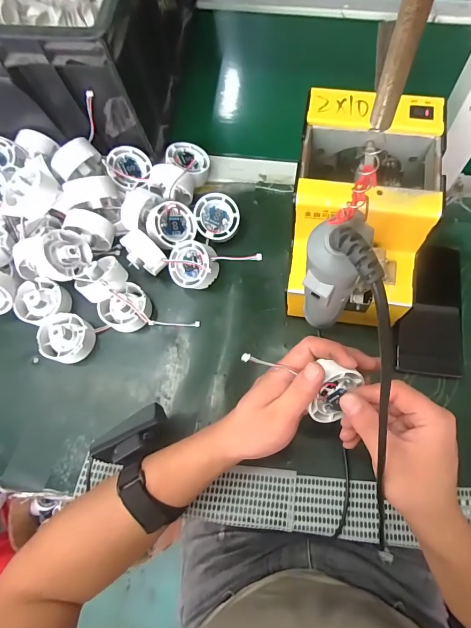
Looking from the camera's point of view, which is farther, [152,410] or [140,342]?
[140,342]

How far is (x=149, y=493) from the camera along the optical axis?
0.309m

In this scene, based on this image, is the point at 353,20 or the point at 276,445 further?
the point at 353,20

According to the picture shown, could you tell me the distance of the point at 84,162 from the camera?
46.5 cm

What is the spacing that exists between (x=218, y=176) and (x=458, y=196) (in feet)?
1.034

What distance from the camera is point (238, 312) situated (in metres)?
0.429

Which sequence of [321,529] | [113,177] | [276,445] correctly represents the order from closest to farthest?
[276,445] → [321,529] → [113,177]

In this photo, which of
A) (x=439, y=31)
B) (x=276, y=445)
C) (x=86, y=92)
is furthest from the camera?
(x=439, y=31)

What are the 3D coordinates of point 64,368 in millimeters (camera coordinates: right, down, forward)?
(-194, 66, 435)

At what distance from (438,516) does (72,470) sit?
356mm

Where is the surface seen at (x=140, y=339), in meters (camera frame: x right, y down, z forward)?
(-0.109, 0.032, 0.436)

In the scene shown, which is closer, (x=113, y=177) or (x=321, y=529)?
(x=321, y=529)

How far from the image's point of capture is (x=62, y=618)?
11.91 inches

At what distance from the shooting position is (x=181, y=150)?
48.2 cm

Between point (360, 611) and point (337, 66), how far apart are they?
78.1 centimetres

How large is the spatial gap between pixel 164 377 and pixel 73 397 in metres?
0.106

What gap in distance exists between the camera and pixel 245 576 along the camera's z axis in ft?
1.501

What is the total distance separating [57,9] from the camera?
534mm

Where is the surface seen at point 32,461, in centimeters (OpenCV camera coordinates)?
(-21.4, 16.1, 40.3)

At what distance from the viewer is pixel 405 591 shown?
1.368 ft

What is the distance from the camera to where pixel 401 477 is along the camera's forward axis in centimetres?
23.8

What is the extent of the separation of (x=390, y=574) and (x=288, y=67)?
0.807m

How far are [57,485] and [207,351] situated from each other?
208 millimetres
